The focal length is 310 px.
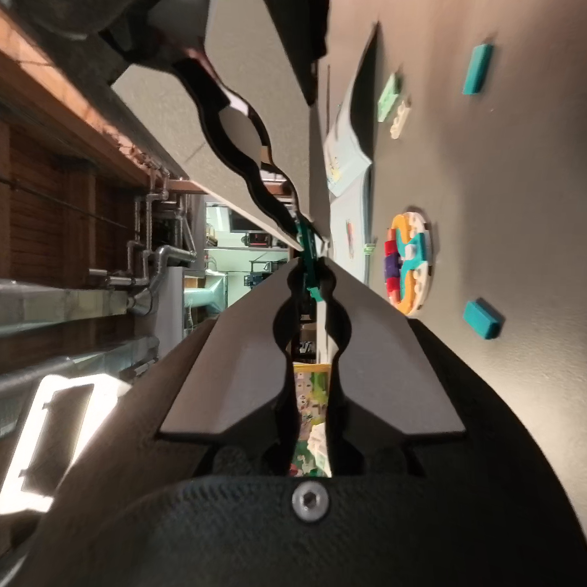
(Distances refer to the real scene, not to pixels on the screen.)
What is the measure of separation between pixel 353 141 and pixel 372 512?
0.283 metres

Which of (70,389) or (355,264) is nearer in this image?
(355,264)

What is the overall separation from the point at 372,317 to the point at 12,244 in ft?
14.050

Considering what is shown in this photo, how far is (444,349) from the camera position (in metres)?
0.083

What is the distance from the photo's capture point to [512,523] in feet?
0.160

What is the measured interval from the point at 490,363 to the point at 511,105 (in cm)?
9.2

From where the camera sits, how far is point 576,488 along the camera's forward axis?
0.077 meters

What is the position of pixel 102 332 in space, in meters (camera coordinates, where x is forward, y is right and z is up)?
(4.368, -2.548, -0.522)

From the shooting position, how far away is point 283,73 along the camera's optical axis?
0.107 m

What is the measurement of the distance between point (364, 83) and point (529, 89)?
246 millimetres

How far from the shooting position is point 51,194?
12.479 feet

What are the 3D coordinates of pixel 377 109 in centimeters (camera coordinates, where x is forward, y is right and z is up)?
(25.8, 7.3, 15.8)

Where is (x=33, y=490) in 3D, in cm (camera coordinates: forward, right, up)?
(51.7, -40.3, -30.8)

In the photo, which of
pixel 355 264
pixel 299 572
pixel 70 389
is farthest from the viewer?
pixel 70 389

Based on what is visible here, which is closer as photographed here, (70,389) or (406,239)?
(406,239)

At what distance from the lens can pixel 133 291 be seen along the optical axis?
480.1cm

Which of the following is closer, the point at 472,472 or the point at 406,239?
the point at 472,472

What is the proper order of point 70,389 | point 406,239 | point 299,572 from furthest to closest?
point 70,389 > point 406,239 > point 299,572

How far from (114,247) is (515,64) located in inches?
215.49

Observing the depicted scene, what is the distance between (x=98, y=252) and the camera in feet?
14.693

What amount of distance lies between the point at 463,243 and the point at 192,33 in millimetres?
136

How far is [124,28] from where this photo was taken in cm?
10.6

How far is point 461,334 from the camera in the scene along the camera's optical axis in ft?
0.429
